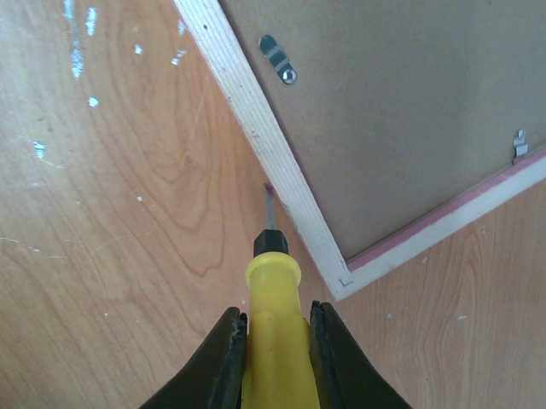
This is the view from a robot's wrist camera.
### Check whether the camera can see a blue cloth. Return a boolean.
false

